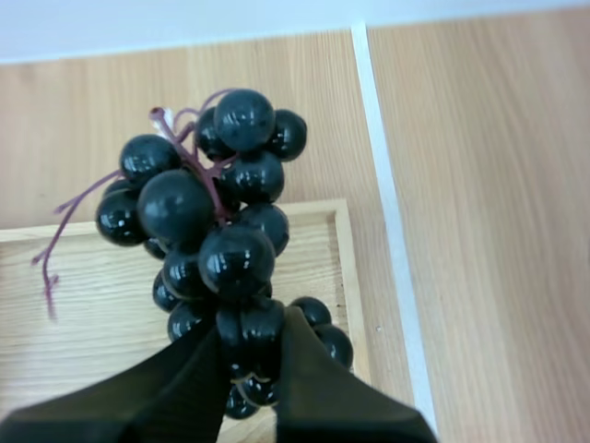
Query: How far into the scene is the spot at x=63, y=181, counting from the camera?
a. 18.9 inches
b. 10.8 inches
c. 6.1 inches
Result: b
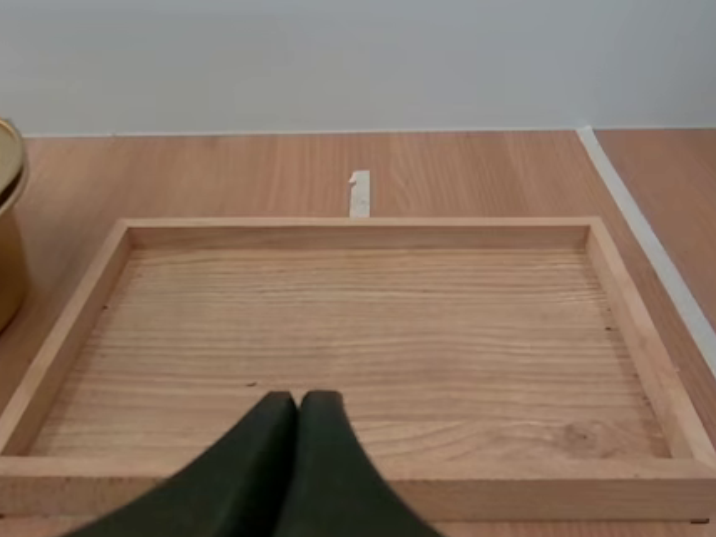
Query: How far into the scene is the spot at x=273, y=74, counting from the camera?
a. 25.3 inches
b. 18.0 inches
c. 35.4 inches
d. 49.5 inches
Result: b
